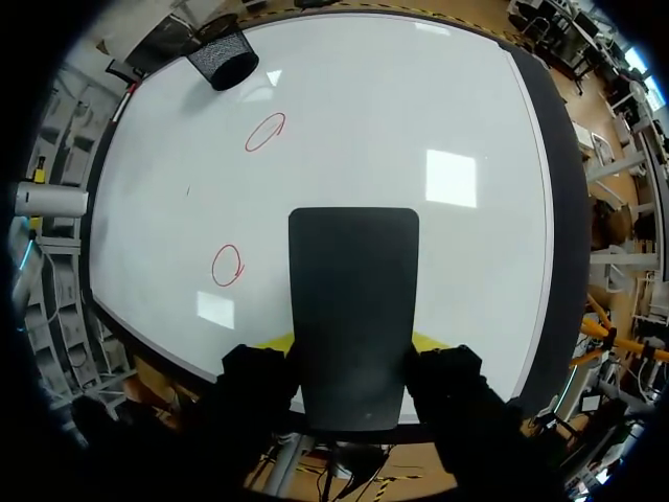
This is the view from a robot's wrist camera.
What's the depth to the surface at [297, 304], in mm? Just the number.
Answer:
85
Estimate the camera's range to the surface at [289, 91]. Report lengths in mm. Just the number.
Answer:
208
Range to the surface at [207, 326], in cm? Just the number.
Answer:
21.2
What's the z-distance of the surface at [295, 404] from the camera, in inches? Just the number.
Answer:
8.0
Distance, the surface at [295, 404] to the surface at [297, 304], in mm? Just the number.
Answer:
198
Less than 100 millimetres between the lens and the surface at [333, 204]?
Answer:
no
